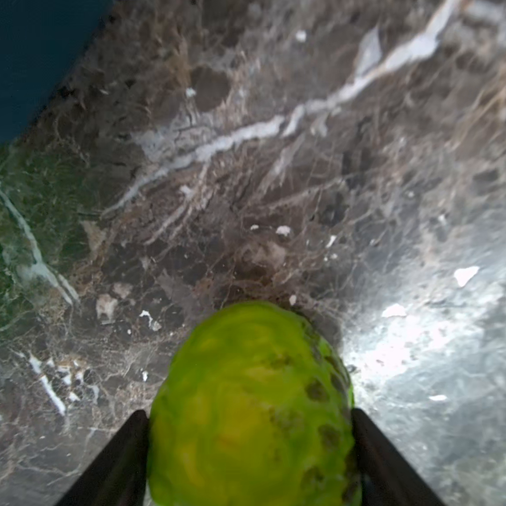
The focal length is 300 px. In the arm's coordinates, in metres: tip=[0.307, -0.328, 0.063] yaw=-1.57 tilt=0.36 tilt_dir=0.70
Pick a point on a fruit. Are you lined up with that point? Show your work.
Fruit: pixel (252, 454)
Spot straight below the gripper: (247, 425)
Error right in the picture ≈ 0.007 m
Error up in the picture ≈ 0.012 m (measured in the arm's xy plane; from this camera angle, the point appears below the landing spot)
Picture right, in the arm's axes = (cos(yaw), sin(yaw)) = (cos(-1.57), sin(-1.57)) = (0.001, -1.000)
Picture up, in the arm's axes = (-sin(yaw), cos(yaw)) = (1.000, 0.001)
Move = error right × picture right + error up × picture up = 0.007 × (0.001, -1.000) + 0.012 × (1.000, 0.001) = (0.012, -0.007) m
New position = tip + move = (0.307, -0.328) + (0.012, -0.007) = (0.319, -0.335) m
Distance to move = √(0.012² + (-0.007)²) = 0.014 m
Lined up (within 0.02 m)? 0.014 < 0.02, so yes
